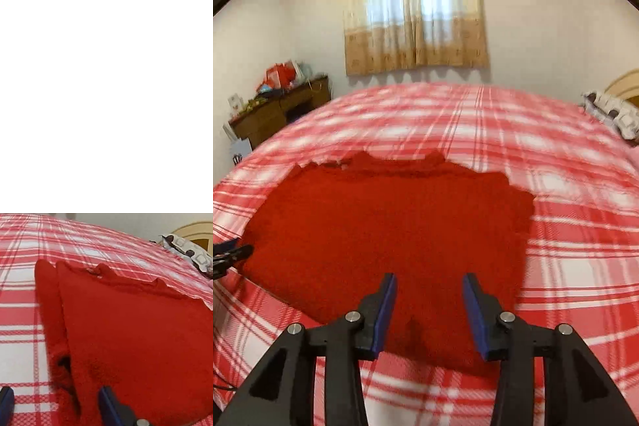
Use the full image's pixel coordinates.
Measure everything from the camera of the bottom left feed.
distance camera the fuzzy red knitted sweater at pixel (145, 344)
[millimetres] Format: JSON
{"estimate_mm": 170}
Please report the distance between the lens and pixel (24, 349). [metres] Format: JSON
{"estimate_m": 0.136}
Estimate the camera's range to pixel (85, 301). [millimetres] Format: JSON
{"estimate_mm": 175}
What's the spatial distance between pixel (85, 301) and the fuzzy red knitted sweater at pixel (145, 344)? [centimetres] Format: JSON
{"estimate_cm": 7.4}
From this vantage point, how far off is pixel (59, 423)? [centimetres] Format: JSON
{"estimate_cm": 9.9}
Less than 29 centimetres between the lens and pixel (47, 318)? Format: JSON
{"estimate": true}
